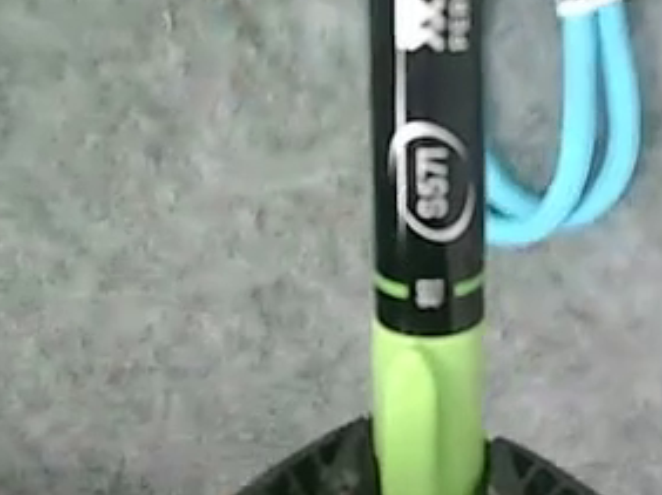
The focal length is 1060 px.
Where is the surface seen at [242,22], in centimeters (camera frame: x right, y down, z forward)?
(-1.5, -4.1, 19.9)

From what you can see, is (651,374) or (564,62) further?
(651,374)

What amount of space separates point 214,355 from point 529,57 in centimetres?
8.9

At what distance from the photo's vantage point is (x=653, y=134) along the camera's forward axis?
0.20m

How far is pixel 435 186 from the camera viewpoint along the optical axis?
0.361 ft

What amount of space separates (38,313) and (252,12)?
0.08 m

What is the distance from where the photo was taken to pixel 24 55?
207mm

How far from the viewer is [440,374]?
0.12 metres

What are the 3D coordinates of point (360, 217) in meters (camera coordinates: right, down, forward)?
(0.006, -0.006, 0.210)

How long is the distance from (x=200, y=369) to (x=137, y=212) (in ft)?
0.12

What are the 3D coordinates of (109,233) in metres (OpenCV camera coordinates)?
(-0.043, -0.003, 0.219)

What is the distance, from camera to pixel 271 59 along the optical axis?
20.1 centimetres

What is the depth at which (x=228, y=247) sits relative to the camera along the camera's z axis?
0.710 ft

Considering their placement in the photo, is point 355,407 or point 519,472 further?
point 355,407

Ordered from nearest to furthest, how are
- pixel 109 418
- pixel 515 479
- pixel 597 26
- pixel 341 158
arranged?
1. pixel 515 479
2. pixel 597 26
3. pixel 341 158
4. pixel 109 418

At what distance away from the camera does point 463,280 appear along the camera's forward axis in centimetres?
11.4

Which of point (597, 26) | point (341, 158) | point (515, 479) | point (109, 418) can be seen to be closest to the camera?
point (515, 479)

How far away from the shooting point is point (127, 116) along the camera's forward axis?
0.685 feet

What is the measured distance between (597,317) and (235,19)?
0.09 metres

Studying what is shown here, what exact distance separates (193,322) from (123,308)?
14mm

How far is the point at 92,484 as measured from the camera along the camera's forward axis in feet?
0.80

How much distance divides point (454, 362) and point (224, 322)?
111mm

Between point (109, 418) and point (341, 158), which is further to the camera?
point (109, 418)
